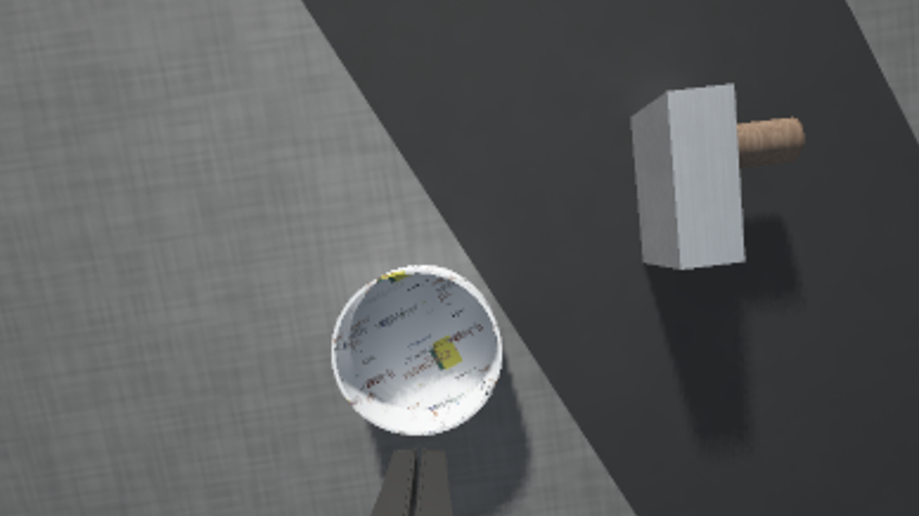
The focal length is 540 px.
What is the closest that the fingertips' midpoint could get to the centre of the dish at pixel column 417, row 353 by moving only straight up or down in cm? 2.8 centimeters.
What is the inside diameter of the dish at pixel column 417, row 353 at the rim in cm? 8.6 centimeters.
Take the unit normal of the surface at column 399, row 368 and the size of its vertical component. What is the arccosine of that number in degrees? 0 degrees.
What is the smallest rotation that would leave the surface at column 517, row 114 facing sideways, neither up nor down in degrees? 90 degrees.
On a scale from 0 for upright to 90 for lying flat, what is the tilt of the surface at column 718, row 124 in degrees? 90 degrees.
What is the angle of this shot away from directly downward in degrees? 3 degrees.
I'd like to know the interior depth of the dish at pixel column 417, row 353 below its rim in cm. 3.3 centimeters.
